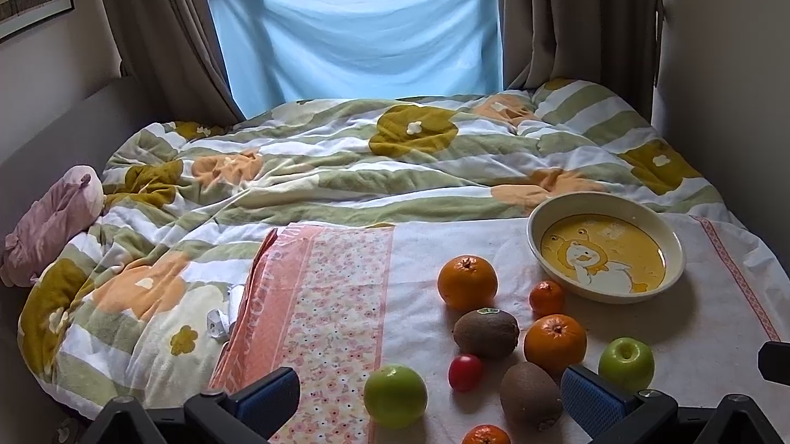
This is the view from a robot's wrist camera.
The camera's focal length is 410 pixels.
Is less or more of the bowl seen at (559, 208) found on the photo's left half than on its right half?
Answer:
less
Suppose the bowl seen at (559, 208) gets bumped rightward in the photo. Does that move it toward the centre?
Answer:
no
